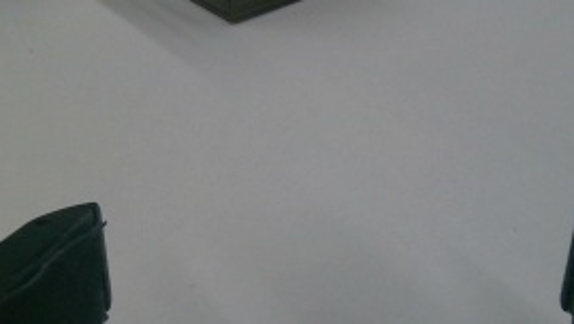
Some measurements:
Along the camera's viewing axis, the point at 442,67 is 0.25 metres out.
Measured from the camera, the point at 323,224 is 0.17 metres away.
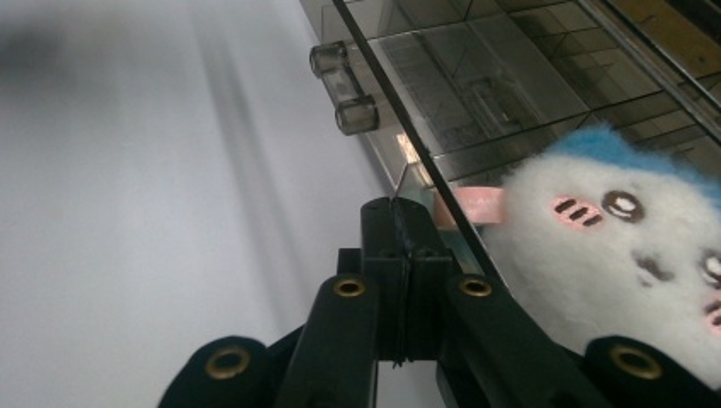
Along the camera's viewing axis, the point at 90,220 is 0.17 metres out.
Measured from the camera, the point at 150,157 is 0.19 metres away.
